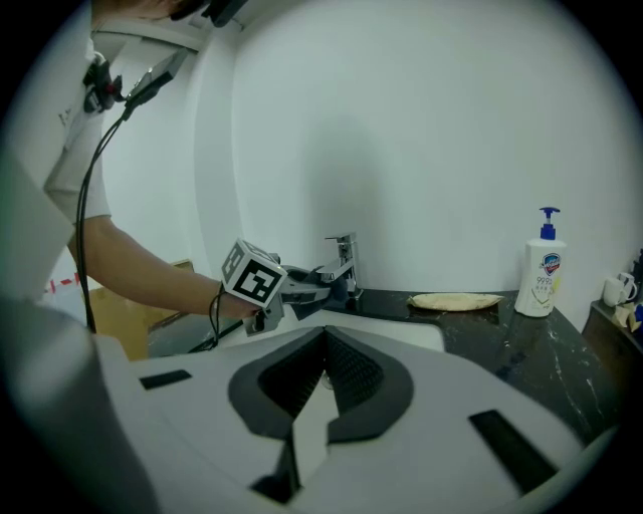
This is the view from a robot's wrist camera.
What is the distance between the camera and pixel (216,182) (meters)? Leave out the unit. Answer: 0.575
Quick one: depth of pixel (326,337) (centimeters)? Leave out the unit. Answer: 9.5
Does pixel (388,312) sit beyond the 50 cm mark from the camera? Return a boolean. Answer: false
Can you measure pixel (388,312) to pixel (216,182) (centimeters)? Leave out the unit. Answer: 82.9
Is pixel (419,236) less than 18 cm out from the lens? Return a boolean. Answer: false
